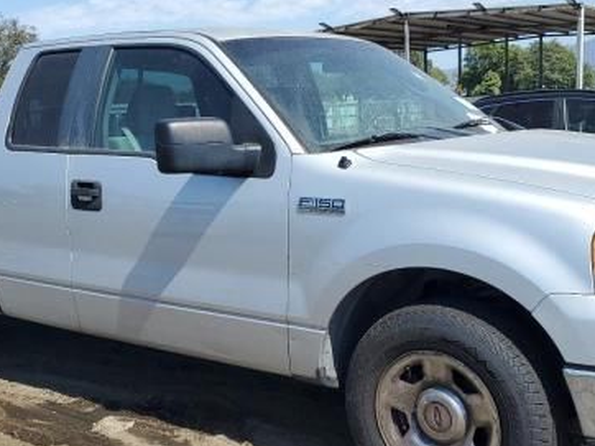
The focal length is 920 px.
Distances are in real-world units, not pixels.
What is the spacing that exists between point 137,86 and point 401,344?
1.97 meters

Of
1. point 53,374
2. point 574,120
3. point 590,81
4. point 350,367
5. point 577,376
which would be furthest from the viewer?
point 590,81

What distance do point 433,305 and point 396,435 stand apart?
0.56m

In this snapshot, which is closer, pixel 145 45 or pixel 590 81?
pixel 145 45

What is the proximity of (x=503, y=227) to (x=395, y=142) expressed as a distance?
864 millimetres

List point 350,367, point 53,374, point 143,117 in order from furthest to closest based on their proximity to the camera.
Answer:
point 53,374
point 143,117
point 350,367

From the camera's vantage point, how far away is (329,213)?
3661mm

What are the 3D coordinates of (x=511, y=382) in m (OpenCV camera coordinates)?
(0.77, 0.57, 3.24)

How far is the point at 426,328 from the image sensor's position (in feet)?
11.2

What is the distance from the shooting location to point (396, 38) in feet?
91.8

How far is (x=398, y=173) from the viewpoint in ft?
11.7

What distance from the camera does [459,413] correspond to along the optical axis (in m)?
3.41

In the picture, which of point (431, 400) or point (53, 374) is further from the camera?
point (53, 374)

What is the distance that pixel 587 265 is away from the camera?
3073 mm

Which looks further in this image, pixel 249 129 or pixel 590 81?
pixel 590 81

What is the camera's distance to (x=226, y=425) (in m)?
4.69

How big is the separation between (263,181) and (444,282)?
2.83 feet

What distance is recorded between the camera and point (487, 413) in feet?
11.0

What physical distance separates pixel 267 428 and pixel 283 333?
957 mm

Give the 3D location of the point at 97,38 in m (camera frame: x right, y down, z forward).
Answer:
(-1.04, -0.95, 4.84)

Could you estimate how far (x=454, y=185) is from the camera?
3.41m

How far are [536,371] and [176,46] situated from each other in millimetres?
2288

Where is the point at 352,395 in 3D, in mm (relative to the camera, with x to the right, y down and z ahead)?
(224, 701, 3680)
